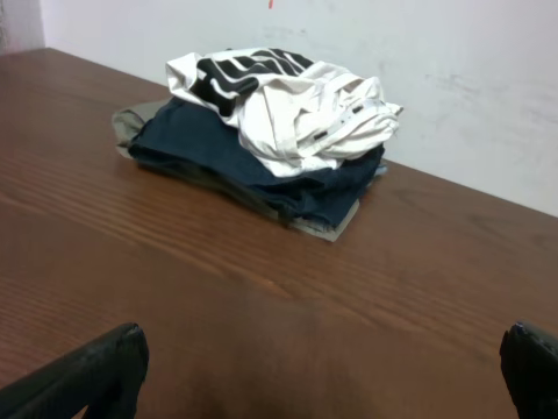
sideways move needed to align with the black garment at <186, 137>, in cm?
Best guess: 13.9 centimeters to the left.
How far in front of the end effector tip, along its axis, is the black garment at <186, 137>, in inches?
11.6 inches in the pointing direction.
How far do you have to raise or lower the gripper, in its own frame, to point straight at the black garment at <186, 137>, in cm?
Move the gripper 2.8 centimeters down.
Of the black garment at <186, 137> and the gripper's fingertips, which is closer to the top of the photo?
The black garment at <186, 137> is nearer the top of the photo than the gripper's fingertips.
